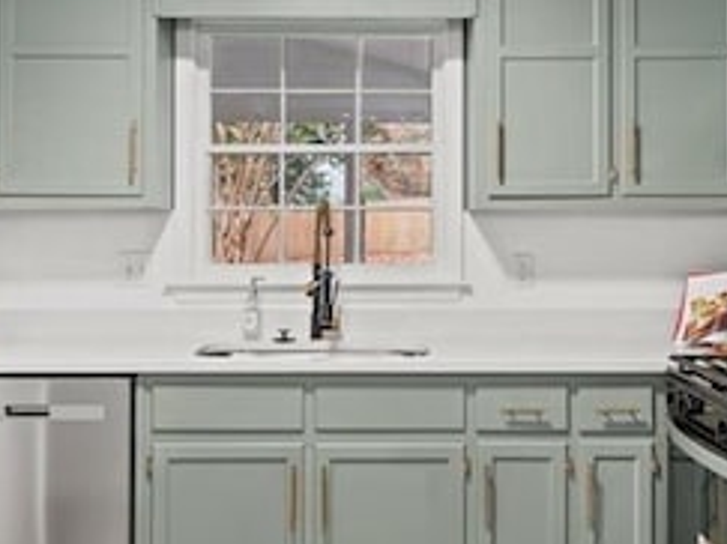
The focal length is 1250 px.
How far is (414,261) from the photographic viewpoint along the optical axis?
4.40 meters

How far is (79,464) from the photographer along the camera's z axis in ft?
12.2

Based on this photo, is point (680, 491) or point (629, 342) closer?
point (680, 491)

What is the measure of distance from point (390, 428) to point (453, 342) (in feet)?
2.20

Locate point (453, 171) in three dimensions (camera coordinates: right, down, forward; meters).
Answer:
(0.32, -0.35, 4.37)

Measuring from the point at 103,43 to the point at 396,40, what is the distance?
1.02 meters

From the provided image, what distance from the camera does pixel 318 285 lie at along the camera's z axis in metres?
4.16

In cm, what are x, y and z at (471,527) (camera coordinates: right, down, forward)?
(32, 77, 375)

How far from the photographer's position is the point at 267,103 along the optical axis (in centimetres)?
440

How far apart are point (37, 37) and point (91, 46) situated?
17cm

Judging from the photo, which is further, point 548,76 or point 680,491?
point 548,76

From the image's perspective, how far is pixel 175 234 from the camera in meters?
4.36

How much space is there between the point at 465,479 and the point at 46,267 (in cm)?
166

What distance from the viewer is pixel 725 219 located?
433 centimetres

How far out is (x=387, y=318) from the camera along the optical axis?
14.2ft

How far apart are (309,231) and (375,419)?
35.9 inches

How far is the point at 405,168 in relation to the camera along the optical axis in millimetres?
4409

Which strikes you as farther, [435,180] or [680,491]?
[435,180]

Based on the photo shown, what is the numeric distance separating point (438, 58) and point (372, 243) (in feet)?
2.27

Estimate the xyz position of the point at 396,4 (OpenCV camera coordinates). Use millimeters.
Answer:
(108, -872, 4037)

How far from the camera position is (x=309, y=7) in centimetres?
404
